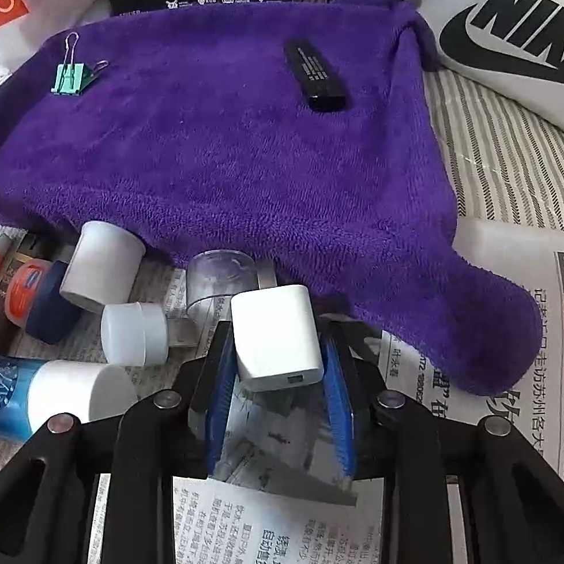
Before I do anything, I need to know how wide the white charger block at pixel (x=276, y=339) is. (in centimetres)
2.5 centimetres.
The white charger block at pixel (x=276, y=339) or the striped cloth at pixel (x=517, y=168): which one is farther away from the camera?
The striped cloth.
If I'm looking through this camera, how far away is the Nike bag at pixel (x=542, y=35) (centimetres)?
14.0 centimetres.
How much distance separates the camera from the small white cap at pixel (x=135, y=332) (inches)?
4.4 inches.
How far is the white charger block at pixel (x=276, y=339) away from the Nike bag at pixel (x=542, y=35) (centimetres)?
22.3 centimetres.
